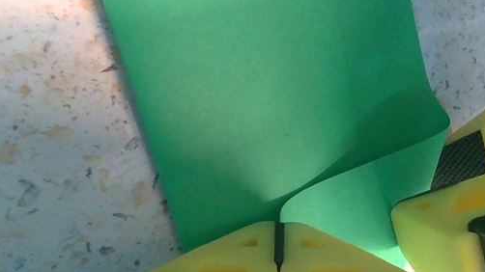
I need to point straight at the paper @ (257, 18). How much left/right, how much up/down? Left 0.6 cm / up 4.8 cm.
What is the remaining forward travel for the fingers to reach the paper @ (257, 18)? 2.9 cm.
